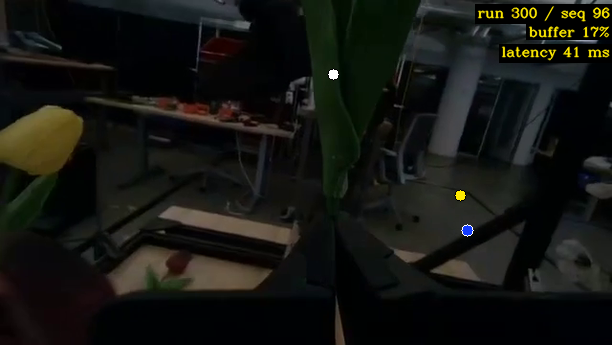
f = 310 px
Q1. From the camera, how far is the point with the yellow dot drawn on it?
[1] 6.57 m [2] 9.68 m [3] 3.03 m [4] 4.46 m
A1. 4

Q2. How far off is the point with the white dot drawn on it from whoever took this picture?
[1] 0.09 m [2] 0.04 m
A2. 1

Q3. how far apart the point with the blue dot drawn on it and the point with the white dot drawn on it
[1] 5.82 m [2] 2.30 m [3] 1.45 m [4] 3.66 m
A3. 4

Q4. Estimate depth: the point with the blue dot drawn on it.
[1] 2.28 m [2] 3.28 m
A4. 2

